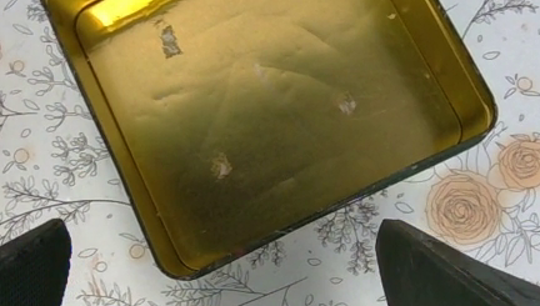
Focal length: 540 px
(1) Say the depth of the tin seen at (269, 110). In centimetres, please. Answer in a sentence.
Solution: The range from the camera to the tin seen at (269, 110) is 30.1 centimetres.
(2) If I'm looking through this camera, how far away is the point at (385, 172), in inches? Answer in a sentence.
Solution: The camera sees the point at (385, 172) at a depth of 11.6 inches.
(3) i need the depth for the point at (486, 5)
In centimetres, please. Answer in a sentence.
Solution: The camera sees the point at (486, 5) at a depth of 31.0 centimetres.
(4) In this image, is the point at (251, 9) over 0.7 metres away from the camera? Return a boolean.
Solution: False
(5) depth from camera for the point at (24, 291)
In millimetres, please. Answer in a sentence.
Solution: The point at (24, 291) appears at a camera distance of 111 millimetres.
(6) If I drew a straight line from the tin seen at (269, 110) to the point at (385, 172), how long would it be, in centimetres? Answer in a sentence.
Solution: distance from the tin seen at (269, 110) to the point at (385, 172) is roughly 7.1 centimetres
